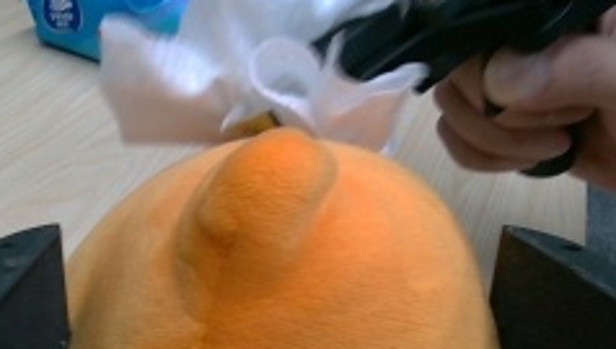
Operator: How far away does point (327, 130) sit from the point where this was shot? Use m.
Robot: 0.135 metres or so.
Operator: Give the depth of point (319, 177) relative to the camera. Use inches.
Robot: Somewhere near 3.5 inches.
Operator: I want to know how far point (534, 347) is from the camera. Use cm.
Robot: It's 9.0 centimetres away.
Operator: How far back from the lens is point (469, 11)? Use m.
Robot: 0.149 metres from the camera.
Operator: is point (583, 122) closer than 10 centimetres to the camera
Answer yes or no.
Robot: no
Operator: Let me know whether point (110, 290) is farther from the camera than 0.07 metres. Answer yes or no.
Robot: yes
